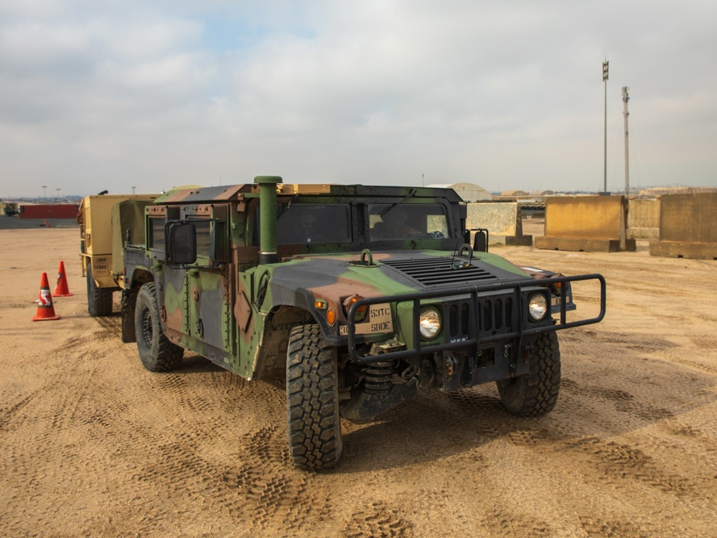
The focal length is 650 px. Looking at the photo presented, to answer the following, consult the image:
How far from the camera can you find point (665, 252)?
644 inches

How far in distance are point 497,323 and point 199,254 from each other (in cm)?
256

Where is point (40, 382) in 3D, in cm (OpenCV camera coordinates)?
(-303, 108, 612)

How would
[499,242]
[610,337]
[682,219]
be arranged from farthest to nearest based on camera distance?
[499,242], [682,219], [610,337]

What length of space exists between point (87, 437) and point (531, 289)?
3.36 metres

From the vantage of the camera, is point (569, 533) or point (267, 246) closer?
point (569, 533)

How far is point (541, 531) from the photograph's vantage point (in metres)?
3.30

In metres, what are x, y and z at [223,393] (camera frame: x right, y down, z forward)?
(-1.21, 1.12, 5.81)

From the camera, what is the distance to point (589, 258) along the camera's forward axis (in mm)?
16845

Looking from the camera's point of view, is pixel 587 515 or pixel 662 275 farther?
pixel 662 275

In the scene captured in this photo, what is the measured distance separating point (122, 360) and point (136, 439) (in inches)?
103

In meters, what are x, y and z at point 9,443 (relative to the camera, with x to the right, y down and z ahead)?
(-2.50, 1.25, 4.58)

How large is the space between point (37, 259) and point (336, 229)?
17.2 meters

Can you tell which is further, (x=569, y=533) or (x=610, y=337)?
(x=610, y=337)

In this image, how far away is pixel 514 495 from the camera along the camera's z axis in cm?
372

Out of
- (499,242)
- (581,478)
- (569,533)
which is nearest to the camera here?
(569,533)

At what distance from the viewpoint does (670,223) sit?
1629 cm

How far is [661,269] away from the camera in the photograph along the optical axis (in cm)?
1424

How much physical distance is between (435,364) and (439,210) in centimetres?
198

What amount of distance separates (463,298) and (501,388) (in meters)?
1.36

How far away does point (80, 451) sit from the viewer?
4.45 metres

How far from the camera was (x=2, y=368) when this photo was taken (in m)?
6.59

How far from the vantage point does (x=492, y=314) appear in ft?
13.6
